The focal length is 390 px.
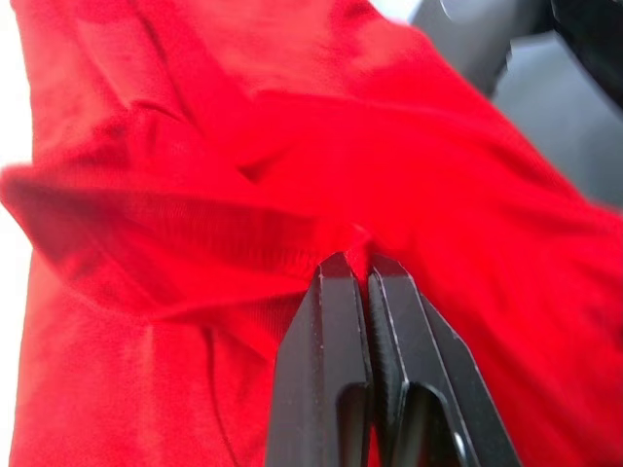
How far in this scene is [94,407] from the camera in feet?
0.316

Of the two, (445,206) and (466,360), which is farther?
(445,206)

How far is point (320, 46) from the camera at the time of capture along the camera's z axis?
0.430 feet

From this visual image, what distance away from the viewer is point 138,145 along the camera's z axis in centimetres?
10.6

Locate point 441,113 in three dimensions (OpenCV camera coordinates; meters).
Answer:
(0.038, -0.035, 0.112)

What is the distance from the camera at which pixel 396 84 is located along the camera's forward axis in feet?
0.386

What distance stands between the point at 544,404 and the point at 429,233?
4.6 centimetres

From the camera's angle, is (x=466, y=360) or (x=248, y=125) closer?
(x=466, y=360)

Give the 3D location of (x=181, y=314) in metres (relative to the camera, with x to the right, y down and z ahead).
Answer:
(-0.033, 0.021, 0.097)

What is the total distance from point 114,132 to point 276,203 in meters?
0.050

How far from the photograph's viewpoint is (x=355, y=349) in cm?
6.1

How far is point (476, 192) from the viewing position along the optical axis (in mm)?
106

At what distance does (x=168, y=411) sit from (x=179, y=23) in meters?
0.133

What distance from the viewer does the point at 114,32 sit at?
0.454 feet

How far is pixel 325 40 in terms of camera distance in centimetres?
13.3

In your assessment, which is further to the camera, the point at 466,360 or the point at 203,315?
the point at 203,315

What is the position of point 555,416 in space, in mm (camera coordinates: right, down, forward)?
(52, 39, 81)

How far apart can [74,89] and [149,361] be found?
96 millimetres

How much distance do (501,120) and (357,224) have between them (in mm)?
55

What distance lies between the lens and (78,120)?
11.8cm

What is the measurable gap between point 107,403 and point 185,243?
0.045 meters
